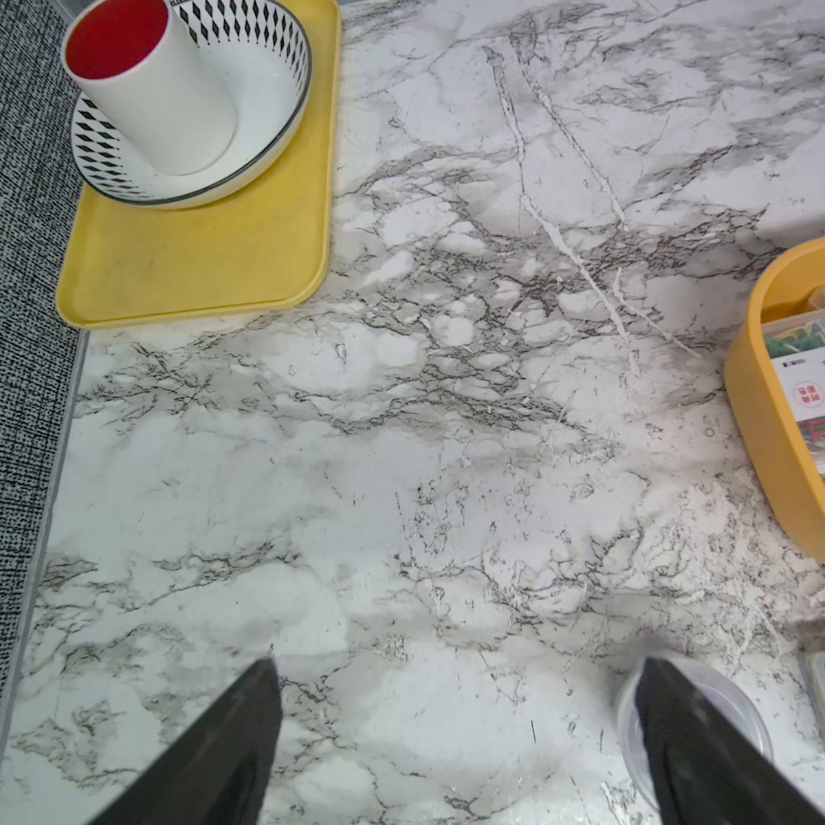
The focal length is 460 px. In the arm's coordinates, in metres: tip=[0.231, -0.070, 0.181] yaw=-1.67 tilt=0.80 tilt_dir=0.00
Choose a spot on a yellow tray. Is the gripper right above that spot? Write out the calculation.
Yellow tray: at (228, 256)
Spot straight below the gripper: (484, 621)
Gap right in the picture ≈ -0.189 m
Gap up in the picture ≈ 0.242 m
Picture right, in the arm's axes = (cos(yaw), sin(yaw)) = (cos(-1.67), sin(-1.67)) = (-0.099, -0.995)
Picture up, in the arm's axes = (-sin(yaw), cos(yaw)) = (0.995, -0.099)
Move = gap right · picture right + gap up · picture up = -0.189 · (-0.099, -0.995) + 0.242 · (0.995, -0.099) = (0.260, 0.164) m
New position = tip + move = (0.231, -0.070) + (0.260, 0.164) = (0.491, 0.094) m
Distance to move = √(0.260² + 0.164²) = 0.307 m
Lined up (within 0.02 m)? 0.307 ≥ 0.02, so no
